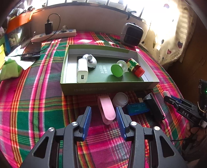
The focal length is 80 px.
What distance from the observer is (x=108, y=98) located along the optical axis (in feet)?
0.435

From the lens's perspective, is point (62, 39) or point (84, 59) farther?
point (62, 39)

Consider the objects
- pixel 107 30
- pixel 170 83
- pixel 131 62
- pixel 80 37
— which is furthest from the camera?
pixel 107 30

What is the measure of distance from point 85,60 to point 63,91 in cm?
7.7

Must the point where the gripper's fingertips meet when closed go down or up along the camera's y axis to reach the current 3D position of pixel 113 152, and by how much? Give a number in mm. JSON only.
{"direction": "down", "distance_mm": 69}

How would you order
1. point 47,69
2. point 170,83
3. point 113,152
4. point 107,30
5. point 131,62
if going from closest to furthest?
point 113,152, point 47,69, point 131,62, point 170,83, point 107,30

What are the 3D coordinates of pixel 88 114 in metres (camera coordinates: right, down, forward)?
(-0.019, 0.034, 0.096)

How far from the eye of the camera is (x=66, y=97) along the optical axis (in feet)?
0.449

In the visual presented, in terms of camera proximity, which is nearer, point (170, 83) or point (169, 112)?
point (169, 112)

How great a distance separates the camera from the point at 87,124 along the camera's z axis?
0.273 ft

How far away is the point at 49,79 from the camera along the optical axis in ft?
0.492

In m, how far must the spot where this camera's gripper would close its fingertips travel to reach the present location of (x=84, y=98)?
0.040

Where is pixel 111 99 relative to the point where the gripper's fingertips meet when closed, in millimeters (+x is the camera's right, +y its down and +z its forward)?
(16, -11, 26)

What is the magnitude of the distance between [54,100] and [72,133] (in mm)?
91

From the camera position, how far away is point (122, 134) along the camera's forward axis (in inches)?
2.95

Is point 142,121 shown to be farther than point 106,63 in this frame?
No

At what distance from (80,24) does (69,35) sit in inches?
6.78

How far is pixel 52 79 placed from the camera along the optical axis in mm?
151

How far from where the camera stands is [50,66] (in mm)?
169

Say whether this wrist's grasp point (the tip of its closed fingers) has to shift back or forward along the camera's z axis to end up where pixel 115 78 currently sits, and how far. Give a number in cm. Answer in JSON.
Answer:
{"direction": "forward", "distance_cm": 6.4}

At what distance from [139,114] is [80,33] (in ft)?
1.604

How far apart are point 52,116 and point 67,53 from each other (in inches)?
6.09

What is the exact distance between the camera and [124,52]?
0.254 meters

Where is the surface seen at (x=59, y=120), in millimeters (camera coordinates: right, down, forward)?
(-73, 54, 109)

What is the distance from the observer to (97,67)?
0.202m

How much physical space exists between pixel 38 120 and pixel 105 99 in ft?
0.418

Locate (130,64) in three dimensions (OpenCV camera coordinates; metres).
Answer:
(0.078, -0.067, 0.215)
